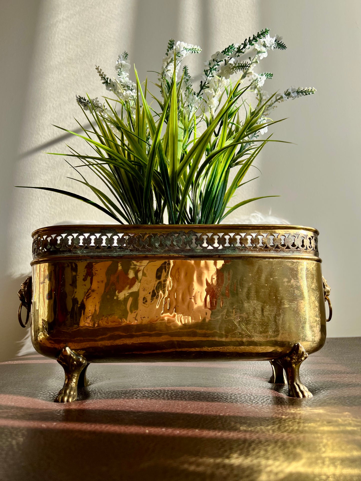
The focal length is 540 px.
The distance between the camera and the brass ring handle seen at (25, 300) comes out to 538 millimetres.
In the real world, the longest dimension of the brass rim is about 260 millimetres.
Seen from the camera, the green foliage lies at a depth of 531 millimetres.
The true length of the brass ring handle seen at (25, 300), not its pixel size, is 50 millimetres.
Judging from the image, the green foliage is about 297 millimetres long.
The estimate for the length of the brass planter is 281 millimetres.
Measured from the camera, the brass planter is 489 millimetres away.
